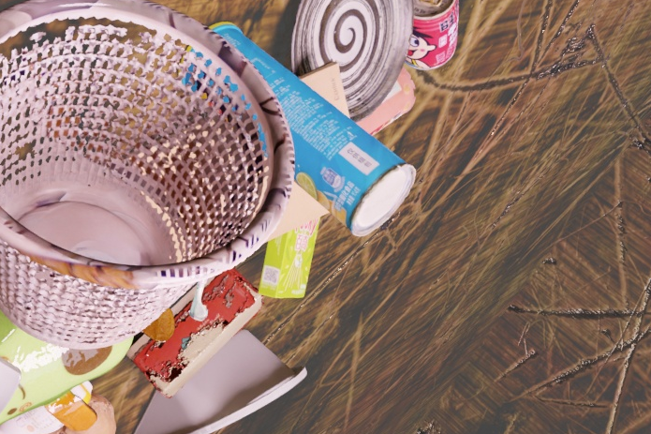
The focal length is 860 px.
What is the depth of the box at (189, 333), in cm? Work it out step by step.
Opposite edges: (145, 376), (244, 277)
Real size across the view ≈ 16.8 cm
Size in pixels = √((244 - 145)² + (376 - 277)²) = 140 px
Distance from the camera = focal length × real size / size in pixels = 860 × 16.8 / 140 = 103.2 cm
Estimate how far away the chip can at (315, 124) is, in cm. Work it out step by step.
Opposite edges: (212, 28), (410, 187)
Real size across the view ≈ 20.8 cm
Size in pixels = √((410 - 212)² + (187 - 28)²) = 254 px
Distance from the camera = focal length × real size / size in pixels = 860 × 20.8 / 254 = 70.4 cm
